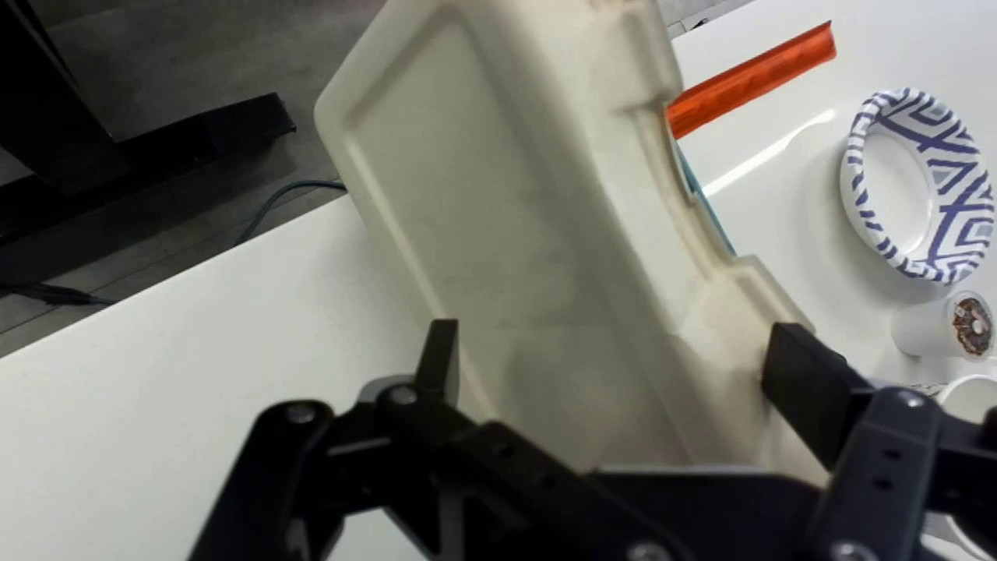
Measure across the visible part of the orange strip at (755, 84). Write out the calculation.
True span ≈ 2.8 cm
Opposite edges: (744, 62), (761, 96)
Span in the image = sqrt((761 - 744)^2 + (96 - 62)^2) = 38 px
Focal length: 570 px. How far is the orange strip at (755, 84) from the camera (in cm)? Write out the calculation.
Distance = focal length * true span / span in the image = 570 * 2.8 / 38 = 42.0 cm
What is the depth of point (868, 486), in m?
0.08
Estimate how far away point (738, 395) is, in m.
0.15
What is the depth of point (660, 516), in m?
0.09
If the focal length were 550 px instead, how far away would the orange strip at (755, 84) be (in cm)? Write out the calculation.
Distance = focal length * true span / span in the image = 550 * 2.8 / 38 = 40.5 cm
